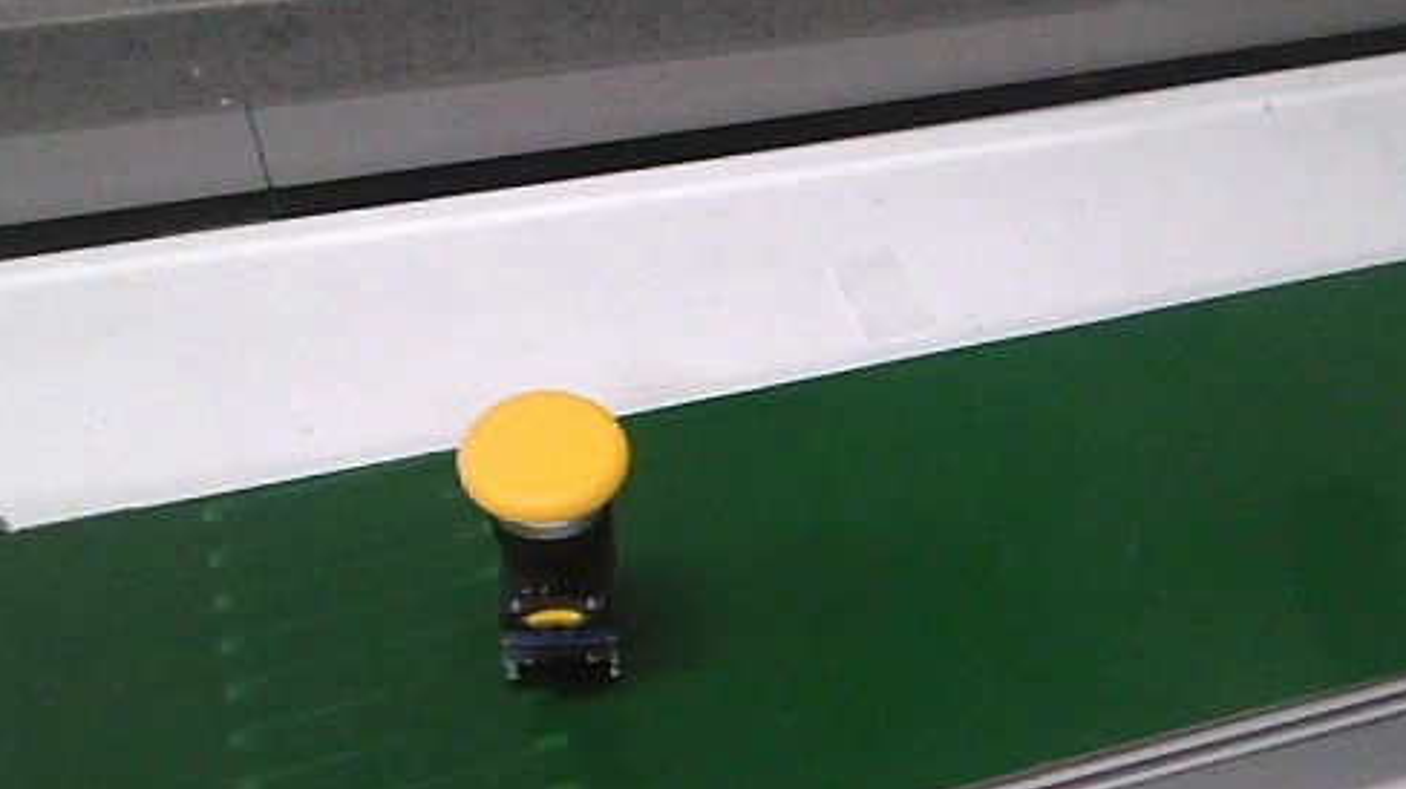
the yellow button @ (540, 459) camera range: 30.8cm
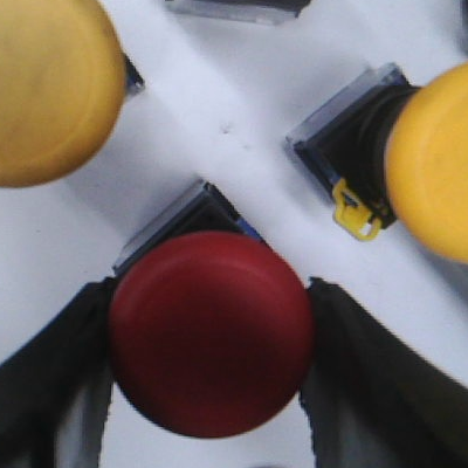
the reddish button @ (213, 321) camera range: 10.5cm
